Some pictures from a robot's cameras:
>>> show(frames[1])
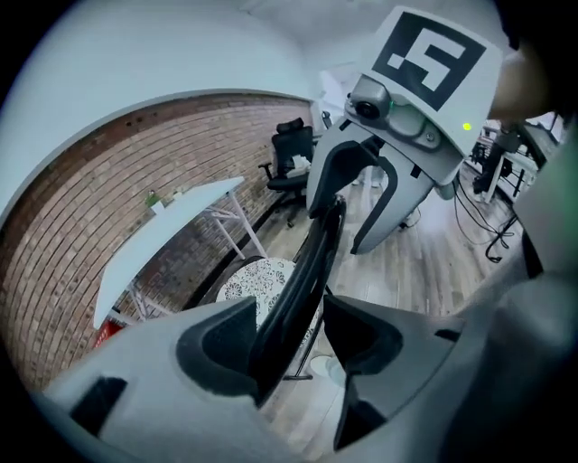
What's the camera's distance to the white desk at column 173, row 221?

440 millimetres.

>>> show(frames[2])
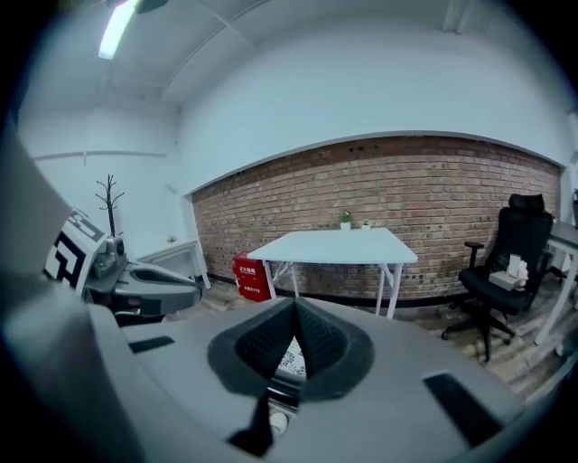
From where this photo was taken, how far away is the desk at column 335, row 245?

704 millimetres.

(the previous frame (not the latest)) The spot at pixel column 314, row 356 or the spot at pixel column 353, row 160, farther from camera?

The spot at pixel column 314, row 356.

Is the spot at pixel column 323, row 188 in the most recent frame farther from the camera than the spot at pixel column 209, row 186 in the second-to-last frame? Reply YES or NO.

YES.

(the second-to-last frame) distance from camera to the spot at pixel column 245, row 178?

1337 millimetres.

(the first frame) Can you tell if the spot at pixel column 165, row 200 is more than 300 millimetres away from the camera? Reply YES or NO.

YES.

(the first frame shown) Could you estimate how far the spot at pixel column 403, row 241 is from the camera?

947 millimetres.

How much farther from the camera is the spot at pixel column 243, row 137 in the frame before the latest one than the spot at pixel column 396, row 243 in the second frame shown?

606 millimetres.

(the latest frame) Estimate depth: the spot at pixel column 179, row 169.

1720 millimetres.

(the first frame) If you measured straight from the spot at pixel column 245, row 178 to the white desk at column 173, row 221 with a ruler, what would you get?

1031 millimetres.

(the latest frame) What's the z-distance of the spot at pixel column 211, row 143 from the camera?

1319 millimetres.

